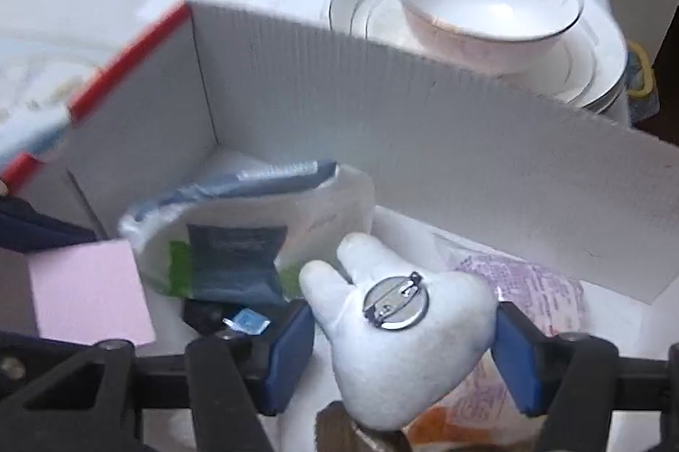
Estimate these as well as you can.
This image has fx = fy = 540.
Suppose the white plush badge seen at 390,373 doesn't move. Would the bowl seen at 486,5 have to travel farther from the camera or closer to the camera to reach it?
Answer:
Closer
Hey, quick question: would the white plush badge seen at 390,373 be too wide for the gripper if the fingers open to 16 millimetres?
Answer:
Yes
The bowl seen at 486,5 remains still. In the picture, must the white plush badge seen at 390,373 travel down or up to get to it?
Answer:
Up
which way must the bowl seen at 486,5 travel sideways to end up centred in the photo?
Answer:
Left
